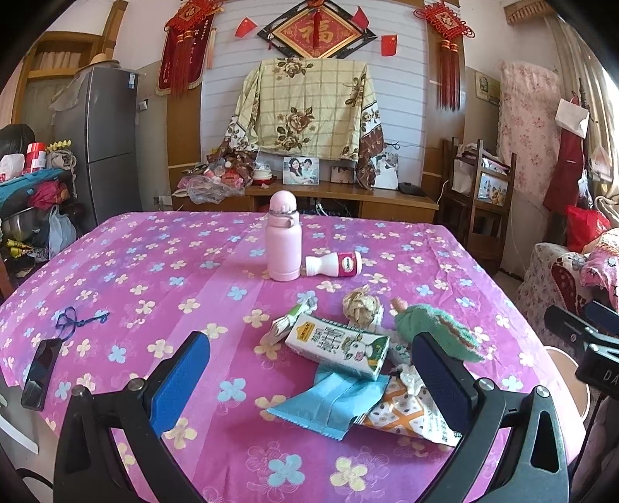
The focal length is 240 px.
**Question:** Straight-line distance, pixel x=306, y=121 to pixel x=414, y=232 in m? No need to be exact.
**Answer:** 1.15m

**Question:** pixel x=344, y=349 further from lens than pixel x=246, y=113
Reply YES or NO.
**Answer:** NO

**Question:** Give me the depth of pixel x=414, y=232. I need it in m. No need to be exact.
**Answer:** 0.75m

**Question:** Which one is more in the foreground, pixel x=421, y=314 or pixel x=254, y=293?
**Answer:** Pixel x=421, y=314

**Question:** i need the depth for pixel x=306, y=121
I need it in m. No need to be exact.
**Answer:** 1.40m

